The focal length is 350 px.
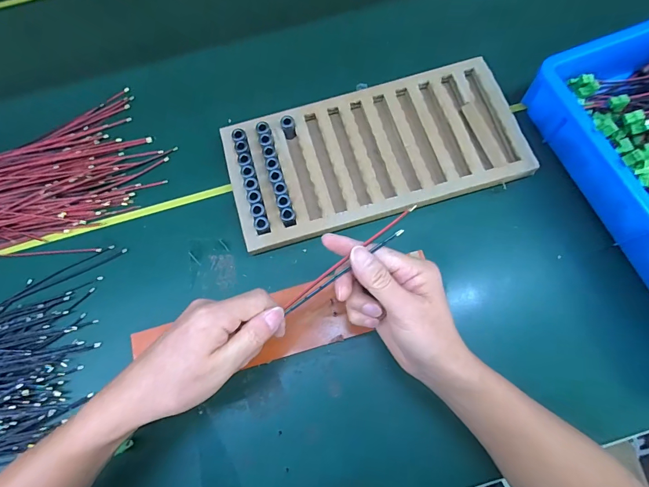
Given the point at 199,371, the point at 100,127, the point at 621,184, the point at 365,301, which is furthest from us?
the point at 100,127

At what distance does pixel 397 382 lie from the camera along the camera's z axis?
382mm

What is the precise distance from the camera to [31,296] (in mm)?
419

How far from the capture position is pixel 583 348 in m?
0.385

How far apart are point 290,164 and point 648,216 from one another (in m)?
0.385

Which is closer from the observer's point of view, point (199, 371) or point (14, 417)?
point (199, 371)

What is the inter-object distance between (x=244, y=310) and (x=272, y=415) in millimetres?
156

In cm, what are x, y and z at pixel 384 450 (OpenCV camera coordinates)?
(6.3, 21.7, 36.6)

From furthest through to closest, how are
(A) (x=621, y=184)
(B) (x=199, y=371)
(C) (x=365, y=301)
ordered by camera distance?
1. (A) (x=621, y=184)
2. (C) (x=365, y=301)
3. (B) (x=199, y=371)

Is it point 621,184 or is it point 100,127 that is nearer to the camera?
point 621,184

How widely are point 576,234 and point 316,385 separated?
355 millimetres

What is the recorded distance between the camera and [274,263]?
425 mm

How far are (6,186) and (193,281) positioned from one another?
268 mm

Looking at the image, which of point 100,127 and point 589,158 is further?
point 100,127

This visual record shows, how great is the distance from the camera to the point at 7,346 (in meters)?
0.397

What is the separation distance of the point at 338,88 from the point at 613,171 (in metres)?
0.362

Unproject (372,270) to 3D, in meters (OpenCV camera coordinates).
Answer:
(0.040, 0.022, 0.288)

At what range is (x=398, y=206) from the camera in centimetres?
41.3

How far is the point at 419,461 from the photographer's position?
35.9 cm

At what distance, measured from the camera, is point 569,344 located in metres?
0.387

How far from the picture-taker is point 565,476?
0.281 m

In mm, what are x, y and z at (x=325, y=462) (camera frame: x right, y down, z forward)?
(1, 229, 364)

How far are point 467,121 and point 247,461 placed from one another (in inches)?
18.72
